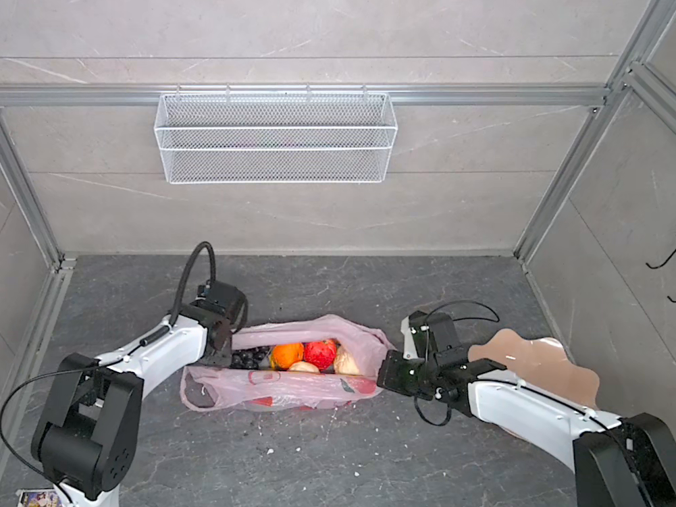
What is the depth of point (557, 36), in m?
0.874
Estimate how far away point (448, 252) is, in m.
1.246
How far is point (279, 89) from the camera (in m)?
0.913
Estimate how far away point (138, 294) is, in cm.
116.1
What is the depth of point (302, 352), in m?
1.001
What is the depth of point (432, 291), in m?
1.163
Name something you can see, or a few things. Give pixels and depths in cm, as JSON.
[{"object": "pink scalloped plate", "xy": [545, 361], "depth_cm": 99.4}, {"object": "white wire mesh basket", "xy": [189, 151], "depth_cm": 100.7}]
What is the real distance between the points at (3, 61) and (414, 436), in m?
1.037
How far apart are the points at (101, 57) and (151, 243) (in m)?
0.466
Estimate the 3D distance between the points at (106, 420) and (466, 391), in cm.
45.3
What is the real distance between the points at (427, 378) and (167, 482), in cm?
48.7
